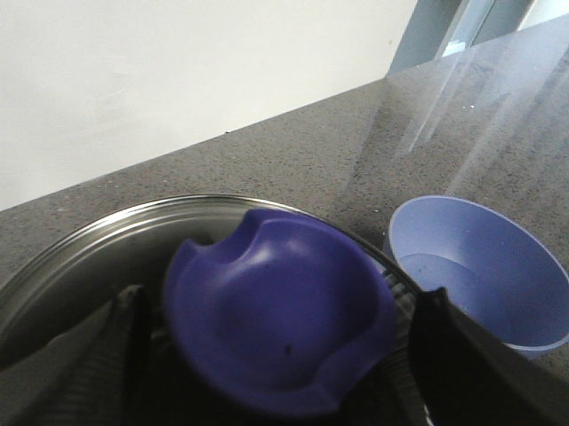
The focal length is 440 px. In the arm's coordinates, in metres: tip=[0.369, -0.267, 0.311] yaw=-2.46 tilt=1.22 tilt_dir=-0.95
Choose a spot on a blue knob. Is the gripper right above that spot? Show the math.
Blue knob: at (280, 311)
Going straight down, the gripper lands at: (283, 321)
Gap right in the picture ≈ -0.001 m
Gap up in the picture ≈ 0.003 m
Picture right, in the arm's axes = (cos(yaw), sin(yaw)) = (cos(-2.46), sin(-2.46)) = (-0.777, -0.630)
Picture up, in the arm's axes = (-sin(yaw), cos(yaw)) = (0.630, -0.777)
Move = gap right × picture right + gap up × picture up = -0.001 × (-0.777, -0.630) + 0.003 × (0.630, -0.777) = (0.003, -0.002) m
New position = tip + move = (0.369, -0.267) + (0.003, -0.002) = (0.372, -0.269) m
Length of the move = √(0.003² + (-0.002)²) = 0.004 m
Lined up (within 0.02 m)? 0.004 < 0.02, so yes
